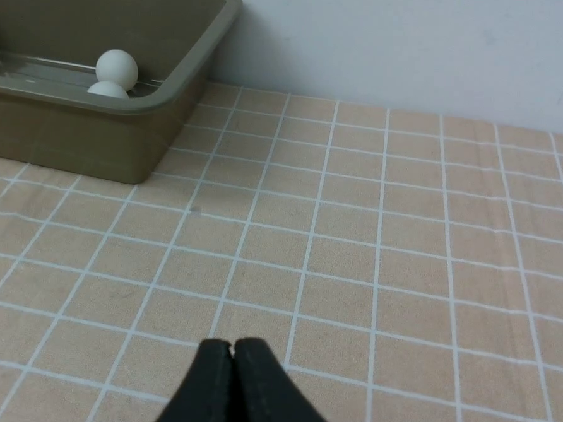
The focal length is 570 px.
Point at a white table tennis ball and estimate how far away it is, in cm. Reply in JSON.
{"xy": [115, 67], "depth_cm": 53.8}
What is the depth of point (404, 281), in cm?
38.8
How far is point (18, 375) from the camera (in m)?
0.327
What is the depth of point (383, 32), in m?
0.517
